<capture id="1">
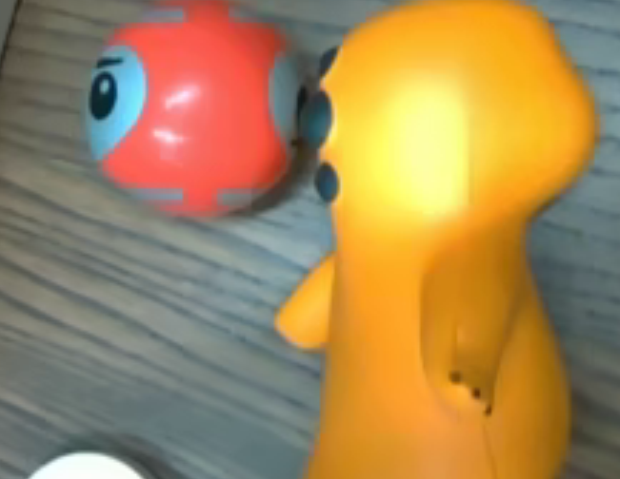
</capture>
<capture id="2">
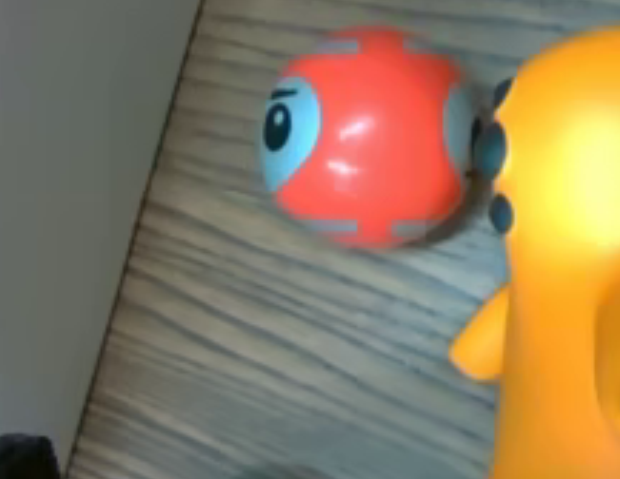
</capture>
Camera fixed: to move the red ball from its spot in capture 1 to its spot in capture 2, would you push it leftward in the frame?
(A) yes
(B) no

(B) no

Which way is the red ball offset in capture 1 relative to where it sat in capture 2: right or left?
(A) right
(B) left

(B) left

